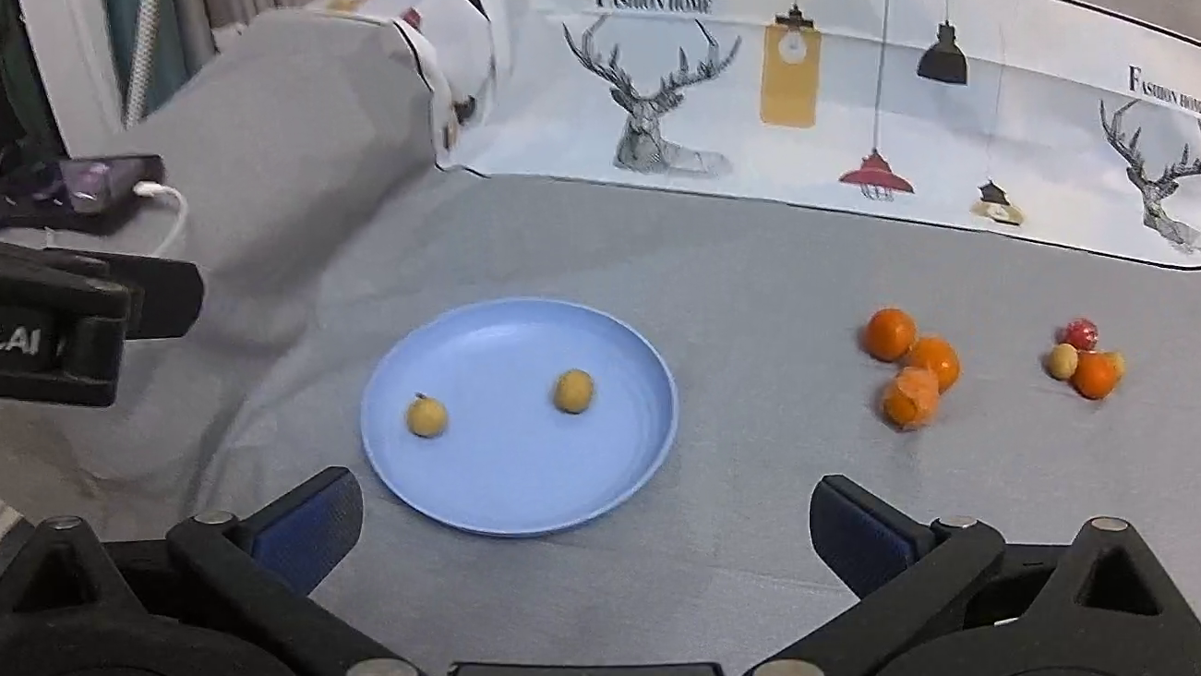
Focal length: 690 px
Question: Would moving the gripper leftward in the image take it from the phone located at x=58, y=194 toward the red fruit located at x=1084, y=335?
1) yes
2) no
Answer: 2) no

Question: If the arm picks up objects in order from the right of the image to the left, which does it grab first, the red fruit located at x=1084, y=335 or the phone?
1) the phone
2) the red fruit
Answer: 2) the red fruit

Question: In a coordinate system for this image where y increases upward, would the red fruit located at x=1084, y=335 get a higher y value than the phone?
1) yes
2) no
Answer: 2) no

